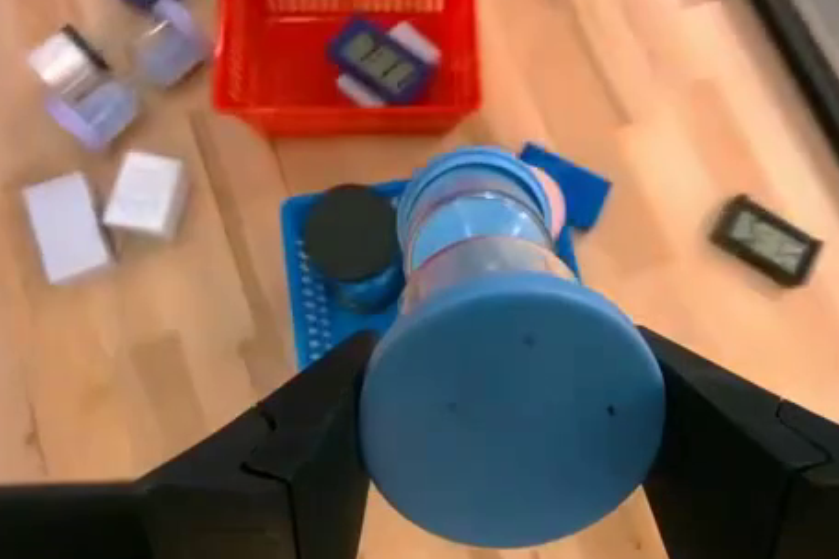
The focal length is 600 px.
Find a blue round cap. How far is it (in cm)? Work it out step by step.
Position in the image: (512, 416)
Endpoints: (361, 410), (663, 410)
Size in pixels = 663 - 361 = 302 px
Actual size ≈ 4.2 cm
Depth = focal length · actual size / size in pixels = 600 · 4.2 / 302 = 8.3 cm
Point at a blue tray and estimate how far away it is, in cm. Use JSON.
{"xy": [328, 320], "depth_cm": 31.0}
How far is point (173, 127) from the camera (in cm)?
38.8
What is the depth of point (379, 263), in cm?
27.3
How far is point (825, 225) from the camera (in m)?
0.40
